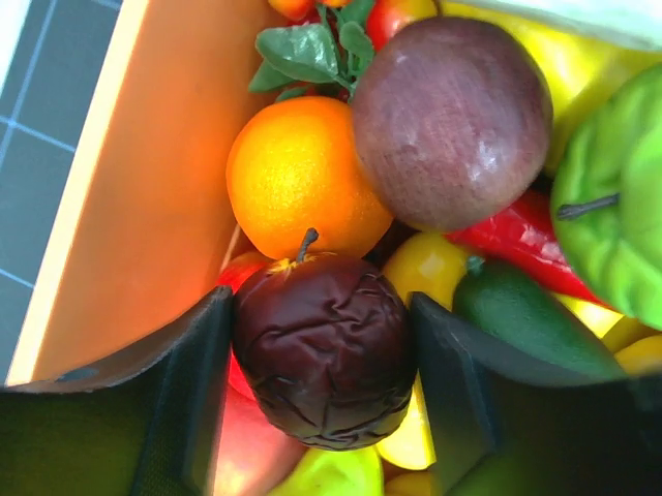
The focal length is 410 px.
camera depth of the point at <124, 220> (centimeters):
13.3
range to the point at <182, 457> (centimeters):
9.2
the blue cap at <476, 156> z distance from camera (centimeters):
Not in view.
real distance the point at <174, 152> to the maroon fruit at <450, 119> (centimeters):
9.5
